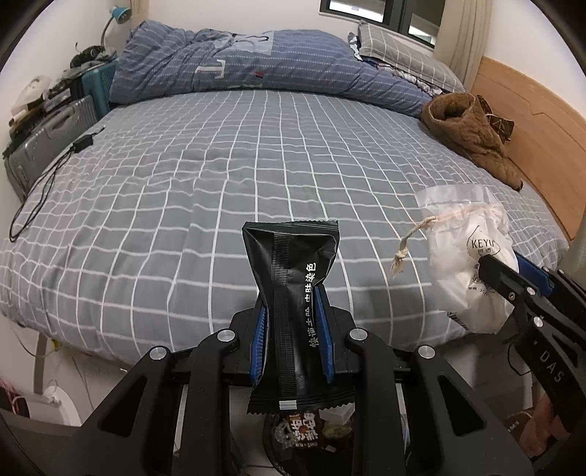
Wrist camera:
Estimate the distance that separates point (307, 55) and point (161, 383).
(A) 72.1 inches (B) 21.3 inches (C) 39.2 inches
(C)

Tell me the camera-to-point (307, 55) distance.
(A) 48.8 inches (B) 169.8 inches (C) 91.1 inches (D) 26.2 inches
(D)

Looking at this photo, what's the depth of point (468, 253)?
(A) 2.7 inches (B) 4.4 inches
(B)

